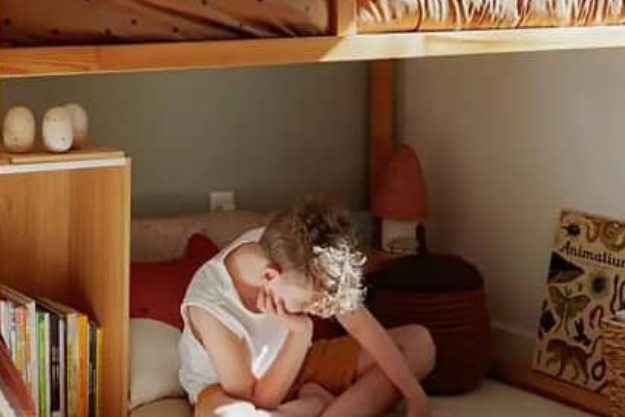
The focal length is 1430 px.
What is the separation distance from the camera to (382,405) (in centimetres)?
320

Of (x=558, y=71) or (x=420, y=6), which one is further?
(x=558, y=71)

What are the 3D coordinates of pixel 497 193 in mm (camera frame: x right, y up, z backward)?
(500, 39, -3918)

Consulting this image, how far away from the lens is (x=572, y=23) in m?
3.06

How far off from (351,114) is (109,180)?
1.10 meters

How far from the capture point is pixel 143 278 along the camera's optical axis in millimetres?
3461

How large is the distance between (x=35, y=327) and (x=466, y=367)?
1.09 m

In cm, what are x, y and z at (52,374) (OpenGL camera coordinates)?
(-58, -37, -318)

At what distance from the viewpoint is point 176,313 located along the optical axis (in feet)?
11.2

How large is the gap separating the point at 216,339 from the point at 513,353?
1.12 meters

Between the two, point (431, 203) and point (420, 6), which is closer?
point (420, 6)

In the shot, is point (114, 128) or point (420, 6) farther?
point (114, 128)

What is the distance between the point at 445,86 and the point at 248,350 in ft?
4.11

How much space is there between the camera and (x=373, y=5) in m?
2.73

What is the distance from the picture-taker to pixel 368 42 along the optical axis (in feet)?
8.90

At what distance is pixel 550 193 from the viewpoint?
3770 mm

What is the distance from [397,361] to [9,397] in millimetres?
1081

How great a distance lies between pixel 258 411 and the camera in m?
3.03

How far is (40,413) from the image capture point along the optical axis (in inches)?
124

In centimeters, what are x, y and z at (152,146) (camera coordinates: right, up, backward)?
(-42, 16, -372)

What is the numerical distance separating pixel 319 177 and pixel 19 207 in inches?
40.9
